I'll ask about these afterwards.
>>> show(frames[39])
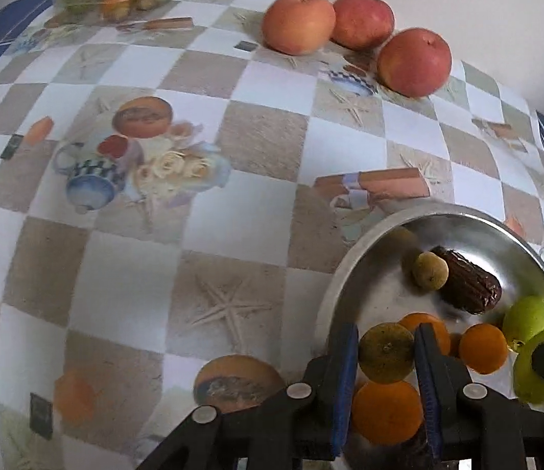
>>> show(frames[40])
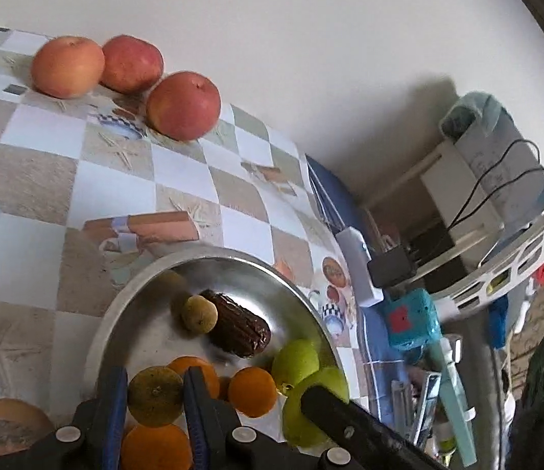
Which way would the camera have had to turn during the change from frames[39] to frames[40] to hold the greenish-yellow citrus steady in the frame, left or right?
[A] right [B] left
B

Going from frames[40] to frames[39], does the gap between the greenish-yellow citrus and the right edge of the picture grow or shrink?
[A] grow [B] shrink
B

